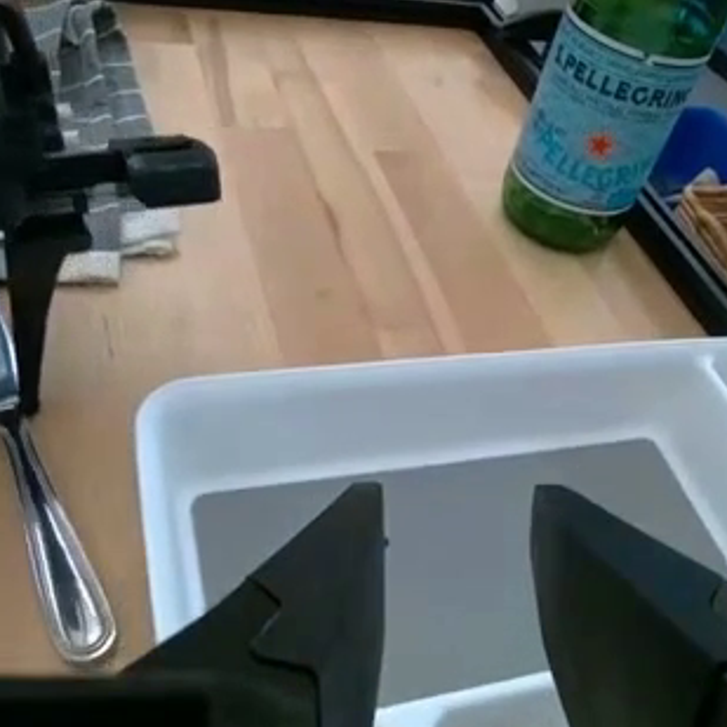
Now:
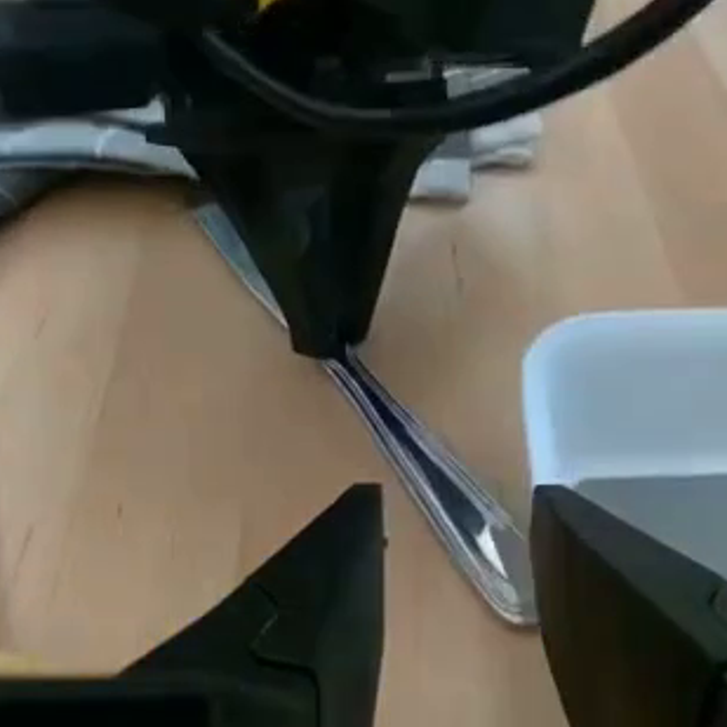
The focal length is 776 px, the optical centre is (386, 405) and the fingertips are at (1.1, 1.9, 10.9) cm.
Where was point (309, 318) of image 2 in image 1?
out of view
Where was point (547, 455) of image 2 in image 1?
[156, 485]
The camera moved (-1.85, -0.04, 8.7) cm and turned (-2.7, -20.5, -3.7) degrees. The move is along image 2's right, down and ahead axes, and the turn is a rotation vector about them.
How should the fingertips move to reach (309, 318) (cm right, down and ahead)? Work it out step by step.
Same point in image 1: out of view, so can't triangulate
Depth by eye ≈ 23.0 cm
Right of the camera = (x − centre x) × depth / focal length = (309 − 386) × 23.0 / 776 = -2.3 cm
Down from the camera = (y − centre y) × depth / focal length = (318 − 405) × 23.0 / 776 = -2.6 cm
Offset = (right, down, depth) − fingertips = (-2.3, -2.6, 23.0) − (1.1, 1.9, 10.9) = (-3.4, -4.5, 12.1) cm
Between the fingers? no
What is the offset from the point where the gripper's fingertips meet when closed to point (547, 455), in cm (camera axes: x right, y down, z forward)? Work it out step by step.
Same point in image 1: (156, 485)
Lens distortion: small
Corrected for the turn = (156, 485) rotated by (2.7, 20.5, 3.7) degrees = (437, 440)
Disparity in x = 437 − 547 = -110 px
Pixels from centre = 437 − 386 = 51 px
Depth = (focal length × move right − pixels from centre × move ahead) / disparity = (776 × (-1.85) − 51 × 8.7) / (-110) = (-1435.6 − 443.7) / (-110) = -1879.3 / (-110) = 17.1 cm
Right of the camera = (x − centre x) × depth / focal length = (547 − 386) × 17.1 / 776 = 3.5 cm
Down from the camera = (y − centre y) × depth / focal length = (455 − 405) × 17.1 / 776 = 1.1 cm
Offset = (right, down, depth) − fingertips = (3.5, 1.1, 17.1) − (1.1, 1.9, 10.9) = (2.4, -0.8, 6.2) cm
Between the fingers? no
